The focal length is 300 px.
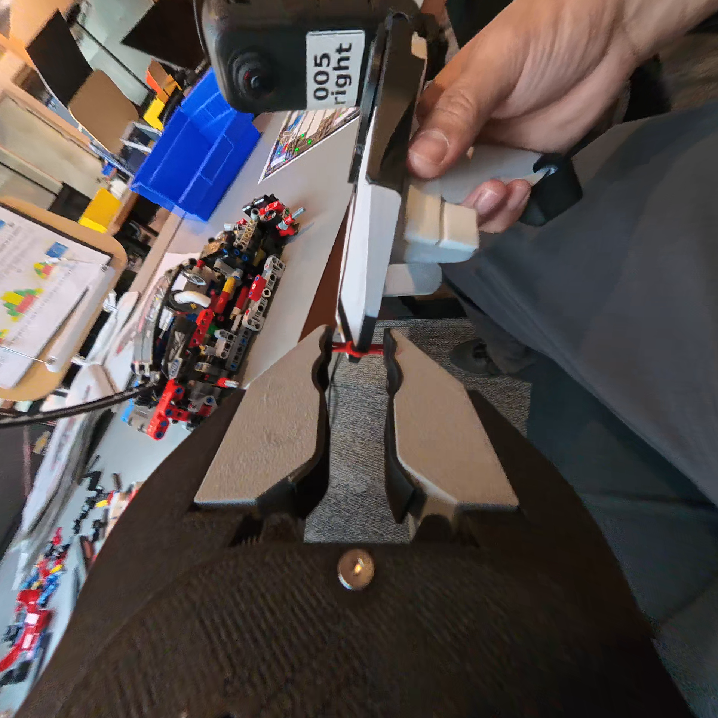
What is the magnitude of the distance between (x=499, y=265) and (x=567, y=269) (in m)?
0.063

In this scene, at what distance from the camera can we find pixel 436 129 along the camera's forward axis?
125mm

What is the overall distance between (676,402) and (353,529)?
0.877 m

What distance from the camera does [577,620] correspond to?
0.149 feet

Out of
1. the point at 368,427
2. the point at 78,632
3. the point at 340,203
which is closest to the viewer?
the point at 78,632

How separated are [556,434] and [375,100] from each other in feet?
1.009

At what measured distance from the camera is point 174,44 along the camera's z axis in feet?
2.519

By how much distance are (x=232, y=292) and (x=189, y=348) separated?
0.087 meters

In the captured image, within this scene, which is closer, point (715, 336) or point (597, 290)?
point (715, 336)

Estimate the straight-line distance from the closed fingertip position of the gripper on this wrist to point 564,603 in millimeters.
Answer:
122

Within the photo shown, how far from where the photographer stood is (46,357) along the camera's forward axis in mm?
525

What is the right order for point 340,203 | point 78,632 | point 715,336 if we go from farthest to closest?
point 340,203 → point 715,336 → point 78,632

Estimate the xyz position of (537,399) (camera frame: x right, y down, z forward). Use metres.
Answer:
(0.189, 0.043, 0.319)

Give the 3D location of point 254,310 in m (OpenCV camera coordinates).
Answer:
(-0.093, -0.043, 0.268)

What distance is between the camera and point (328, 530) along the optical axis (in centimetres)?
93.5

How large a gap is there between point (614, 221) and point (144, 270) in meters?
0.871

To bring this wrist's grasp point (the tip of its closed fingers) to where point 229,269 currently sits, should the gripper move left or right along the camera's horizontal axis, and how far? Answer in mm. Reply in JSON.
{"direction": "left", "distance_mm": 123}

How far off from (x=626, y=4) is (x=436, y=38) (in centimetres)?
8.2

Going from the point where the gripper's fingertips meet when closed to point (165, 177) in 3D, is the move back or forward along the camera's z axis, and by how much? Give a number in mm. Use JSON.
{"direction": "forward", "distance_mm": 528}

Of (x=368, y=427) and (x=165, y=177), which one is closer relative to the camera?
(x=165, y=177)

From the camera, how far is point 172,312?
28.8 centimetres

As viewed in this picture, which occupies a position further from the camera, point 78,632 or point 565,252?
point 565,252

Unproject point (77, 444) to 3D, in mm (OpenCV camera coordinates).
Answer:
(-387, 118, 414)

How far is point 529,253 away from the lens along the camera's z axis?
0.254 meters

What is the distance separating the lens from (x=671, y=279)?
0.179m

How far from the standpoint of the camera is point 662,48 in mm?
148

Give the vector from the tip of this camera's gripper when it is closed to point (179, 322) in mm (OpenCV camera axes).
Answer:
(-134, -12, 74)
